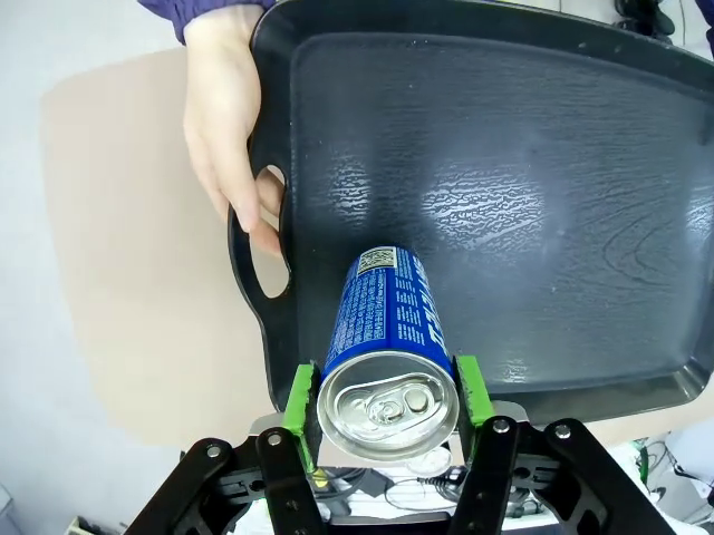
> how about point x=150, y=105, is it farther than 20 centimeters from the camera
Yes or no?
yes
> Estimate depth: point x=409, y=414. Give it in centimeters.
12.8 centimeters
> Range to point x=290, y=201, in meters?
0.273 meters
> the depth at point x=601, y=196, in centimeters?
24.5 centimeters
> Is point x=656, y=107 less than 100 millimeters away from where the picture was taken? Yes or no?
no
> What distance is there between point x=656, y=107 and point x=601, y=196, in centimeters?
8.5 centimeters
